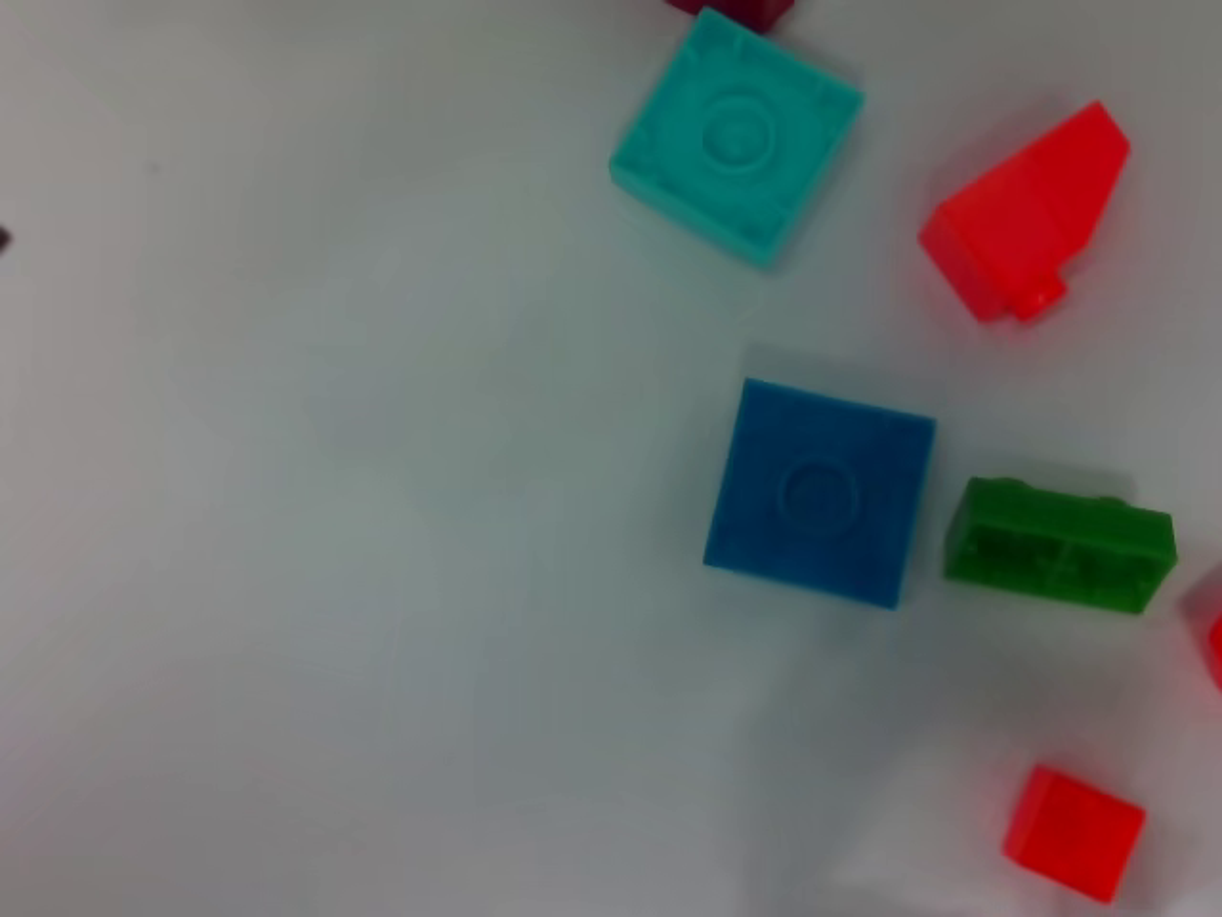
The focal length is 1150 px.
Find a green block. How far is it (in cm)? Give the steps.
Position in the image: (1100, 553)
Opposite edges: (1052, 599), (1072, 495)
Apparent size = sqrt((1072 - 1052)^2 + (599 - 495)^2) = 106 px
True size: about 1.7 cm
Depth = focal length * true size / apparent size = 1150 * 1.7 / 106 = 18.4 cm
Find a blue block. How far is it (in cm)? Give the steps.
Position in the image: (825, 472)
Opposite edges: (724, 472), (916, 514)
Apparent size = sqrt((916 - 724)^2 + (514 - 472)^2) = 197 px
True size: about 3.2 cm
Depth = focal length * true size / apparent size = 1150 * 3.2 / 197 = 18.7 cm
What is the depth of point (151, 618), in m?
0.201
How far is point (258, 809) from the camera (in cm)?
19.6
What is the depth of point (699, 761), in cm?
19.3
